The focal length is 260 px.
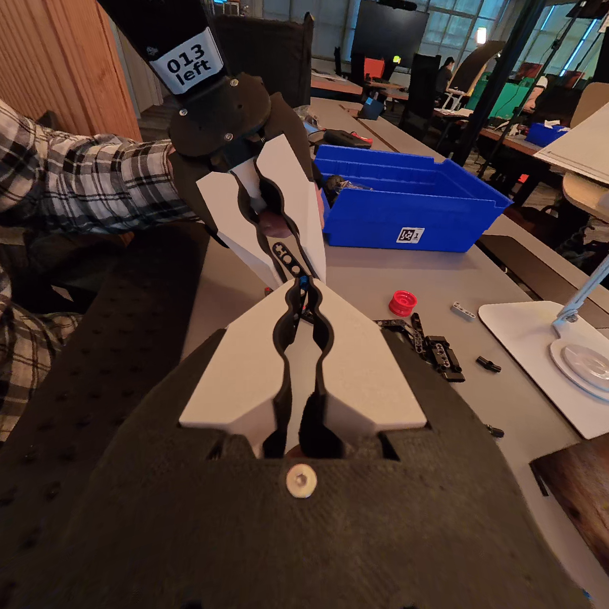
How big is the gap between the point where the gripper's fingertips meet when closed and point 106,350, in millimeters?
206

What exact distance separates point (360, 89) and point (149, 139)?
2.857 meters

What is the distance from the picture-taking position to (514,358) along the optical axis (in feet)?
1.010

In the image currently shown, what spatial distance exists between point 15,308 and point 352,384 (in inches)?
15.41

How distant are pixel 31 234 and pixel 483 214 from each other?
76.9cm

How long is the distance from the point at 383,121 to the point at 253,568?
154.0 centimetres

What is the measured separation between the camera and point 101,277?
43.2 centimetres

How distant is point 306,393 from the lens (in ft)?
0.815

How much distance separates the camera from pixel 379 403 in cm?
6.8

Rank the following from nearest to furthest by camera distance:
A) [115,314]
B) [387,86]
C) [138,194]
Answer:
1. [115,314]
2. [138,194]
3. [387,86]

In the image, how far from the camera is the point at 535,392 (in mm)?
280

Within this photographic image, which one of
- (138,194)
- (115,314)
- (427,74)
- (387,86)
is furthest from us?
(387,86)

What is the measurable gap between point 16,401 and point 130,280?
0.143 meters

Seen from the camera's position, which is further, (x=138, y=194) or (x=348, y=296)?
(x=348, y=296)

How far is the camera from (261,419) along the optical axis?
0.221 ft

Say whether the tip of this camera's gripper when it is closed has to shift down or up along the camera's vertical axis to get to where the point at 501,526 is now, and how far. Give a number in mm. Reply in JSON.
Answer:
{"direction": "down", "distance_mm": 56}

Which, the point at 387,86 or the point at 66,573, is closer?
the point at 66,573

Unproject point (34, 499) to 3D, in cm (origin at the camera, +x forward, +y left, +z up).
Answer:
(15.7, 16.6, -12.0)

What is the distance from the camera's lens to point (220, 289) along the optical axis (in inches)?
13.13

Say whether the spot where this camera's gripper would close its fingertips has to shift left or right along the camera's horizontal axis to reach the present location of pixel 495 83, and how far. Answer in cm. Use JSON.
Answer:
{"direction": "right", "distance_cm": 58.7}

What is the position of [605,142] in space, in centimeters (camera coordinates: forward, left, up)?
(27.6, -32.5, 17.4)

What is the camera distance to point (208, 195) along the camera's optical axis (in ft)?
0.540

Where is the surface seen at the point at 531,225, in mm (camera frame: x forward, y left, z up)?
(1896, -1684, 585)

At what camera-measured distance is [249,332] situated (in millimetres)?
93

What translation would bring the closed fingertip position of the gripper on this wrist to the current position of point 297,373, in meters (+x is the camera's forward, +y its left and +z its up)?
(0.110, 0.008, -0.085)

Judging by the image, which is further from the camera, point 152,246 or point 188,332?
point 152,246

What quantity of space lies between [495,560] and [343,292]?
32.4 cm
